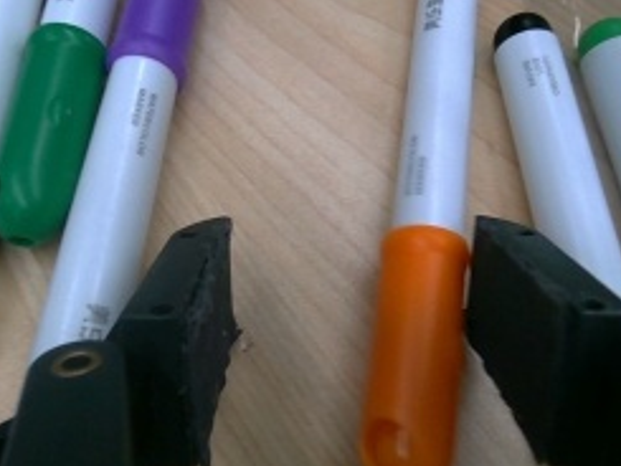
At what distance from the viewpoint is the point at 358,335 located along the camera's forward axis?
0.11 m

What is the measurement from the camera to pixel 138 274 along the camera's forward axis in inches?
4.03

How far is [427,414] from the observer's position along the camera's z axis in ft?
0.30

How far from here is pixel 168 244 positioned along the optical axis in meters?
0.09

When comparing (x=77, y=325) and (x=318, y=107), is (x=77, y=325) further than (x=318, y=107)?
No

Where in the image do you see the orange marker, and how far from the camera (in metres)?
(422,259), 0.100 metres

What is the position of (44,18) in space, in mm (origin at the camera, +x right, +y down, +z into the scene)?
(-58, -47, 119)

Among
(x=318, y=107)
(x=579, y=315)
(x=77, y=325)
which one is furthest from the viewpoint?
(x=318, y=107)

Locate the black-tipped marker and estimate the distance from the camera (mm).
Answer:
(563, 170), 115 mm

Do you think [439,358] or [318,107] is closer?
[439,358]

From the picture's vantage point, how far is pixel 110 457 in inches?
1.97

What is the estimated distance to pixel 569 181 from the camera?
0.375 ft

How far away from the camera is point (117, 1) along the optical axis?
0.446 feet

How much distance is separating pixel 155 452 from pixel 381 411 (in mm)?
39

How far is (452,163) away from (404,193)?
0.50 inches

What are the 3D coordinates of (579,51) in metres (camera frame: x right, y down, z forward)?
(0.068, -0.046, 0.139)

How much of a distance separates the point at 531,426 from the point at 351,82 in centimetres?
9.1

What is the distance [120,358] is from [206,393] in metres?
0.01

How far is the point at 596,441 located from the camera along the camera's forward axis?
7.1 centimetres
